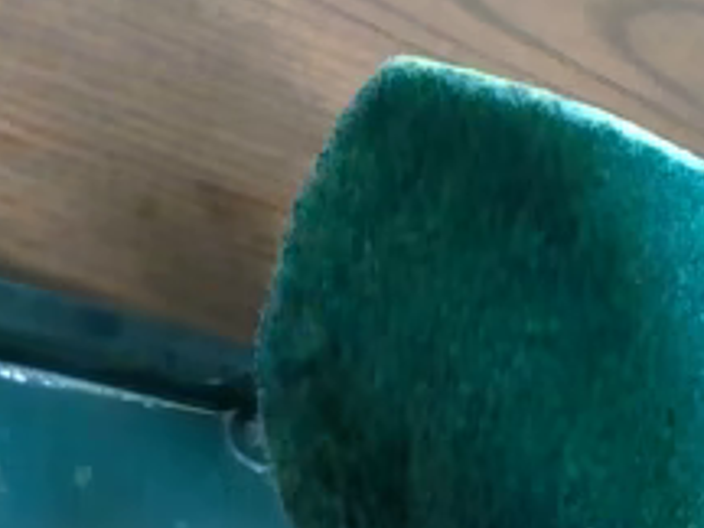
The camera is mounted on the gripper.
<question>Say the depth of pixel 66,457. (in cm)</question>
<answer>28.5 centimetres</answer>
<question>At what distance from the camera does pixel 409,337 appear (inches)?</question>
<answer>3.7 inches</answer>
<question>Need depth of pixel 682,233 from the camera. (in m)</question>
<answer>0.085 metres</answer>
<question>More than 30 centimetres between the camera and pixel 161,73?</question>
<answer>yes</answer>
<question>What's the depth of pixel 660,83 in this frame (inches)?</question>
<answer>17.1 inches</answer>
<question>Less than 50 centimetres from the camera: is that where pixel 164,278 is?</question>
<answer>yes</answer>
